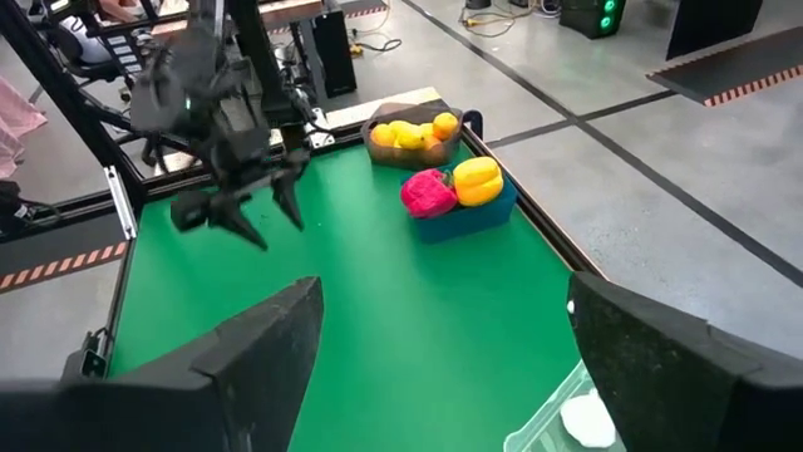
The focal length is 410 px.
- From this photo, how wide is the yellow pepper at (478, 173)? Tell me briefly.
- It measures about 8.0 centimetres.
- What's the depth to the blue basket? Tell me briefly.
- Roughly 70.0 centimetres.
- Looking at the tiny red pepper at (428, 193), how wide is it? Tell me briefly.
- It's about 8.0 centimetres across.
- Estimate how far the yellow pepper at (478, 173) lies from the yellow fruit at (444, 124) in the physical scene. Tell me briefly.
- Looks like 20.3 centimetres.
